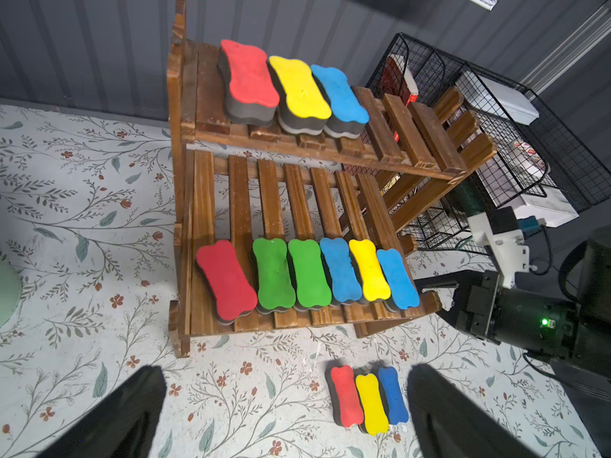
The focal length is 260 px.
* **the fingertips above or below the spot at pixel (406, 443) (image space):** above
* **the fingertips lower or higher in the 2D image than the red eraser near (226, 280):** lower
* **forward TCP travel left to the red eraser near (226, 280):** 5 inches
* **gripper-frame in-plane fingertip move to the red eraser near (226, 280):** 2 inches left, 2 inches down
